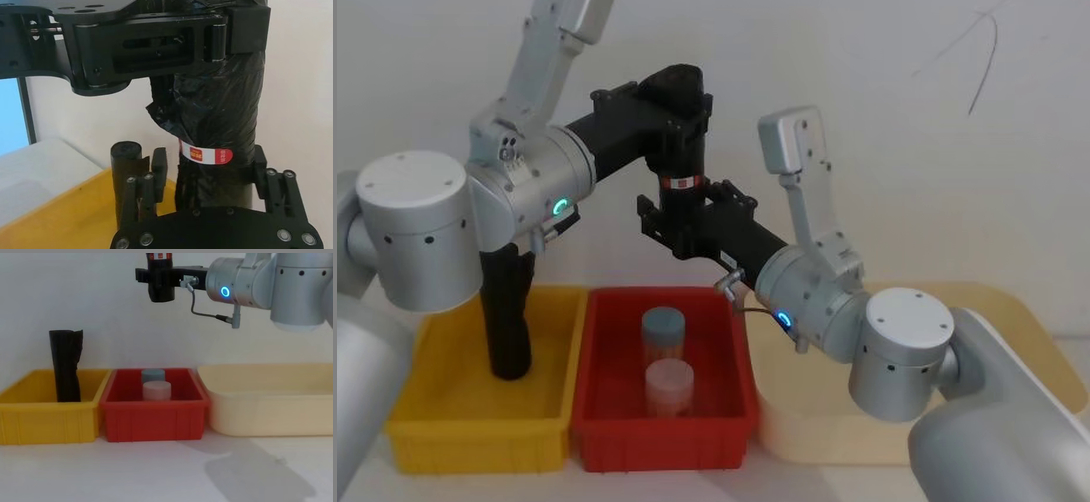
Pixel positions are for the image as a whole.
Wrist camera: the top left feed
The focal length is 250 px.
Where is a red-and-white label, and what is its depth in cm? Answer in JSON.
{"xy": [206, 155], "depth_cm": 13.9}
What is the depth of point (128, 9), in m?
0.099
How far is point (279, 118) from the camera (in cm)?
31.4
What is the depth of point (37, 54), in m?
0.102
